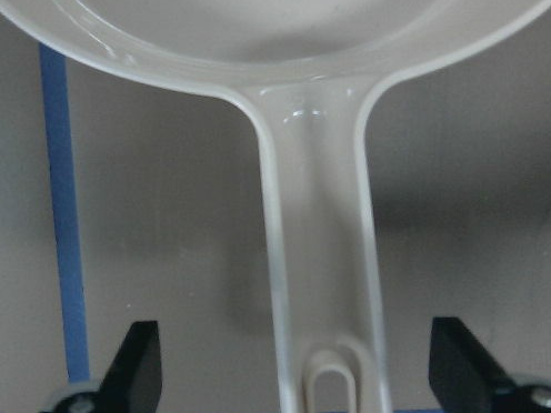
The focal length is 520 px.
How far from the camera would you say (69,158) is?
212 mm

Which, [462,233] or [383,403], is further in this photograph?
[462,233]

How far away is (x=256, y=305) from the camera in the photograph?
231 mm

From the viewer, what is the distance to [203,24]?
0.199m

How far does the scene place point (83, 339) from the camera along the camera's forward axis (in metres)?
0.227

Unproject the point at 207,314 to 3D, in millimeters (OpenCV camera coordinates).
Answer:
(-30, 48, 230)

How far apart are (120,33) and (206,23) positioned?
0.033 meters

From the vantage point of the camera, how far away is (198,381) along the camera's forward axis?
23.5 cm

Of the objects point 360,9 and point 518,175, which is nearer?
point 360,9

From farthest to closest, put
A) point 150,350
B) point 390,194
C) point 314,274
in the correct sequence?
point 390,194, point 314,274, point 150,350

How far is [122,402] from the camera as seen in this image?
10.7 cm

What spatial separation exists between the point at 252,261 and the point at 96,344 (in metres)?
0.079

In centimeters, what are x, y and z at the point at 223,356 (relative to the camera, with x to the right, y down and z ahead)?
(-2.3, 6.8, 23.4)

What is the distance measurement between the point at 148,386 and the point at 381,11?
0.525 feet

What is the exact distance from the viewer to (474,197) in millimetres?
229

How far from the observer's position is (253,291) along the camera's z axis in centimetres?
22.9

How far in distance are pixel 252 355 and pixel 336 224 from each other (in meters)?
0.107

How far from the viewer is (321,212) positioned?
15.3 centimetres

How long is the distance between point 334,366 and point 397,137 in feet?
0.360

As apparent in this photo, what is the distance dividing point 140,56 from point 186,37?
0.021 metres

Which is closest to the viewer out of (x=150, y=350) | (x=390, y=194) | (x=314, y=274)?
(x=150, y=350)

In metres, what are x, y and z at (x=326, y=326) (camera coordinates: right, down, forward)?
(0.015, 0.036, 0.154)

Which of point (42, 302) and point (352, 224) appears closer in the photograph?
point (352, 224)
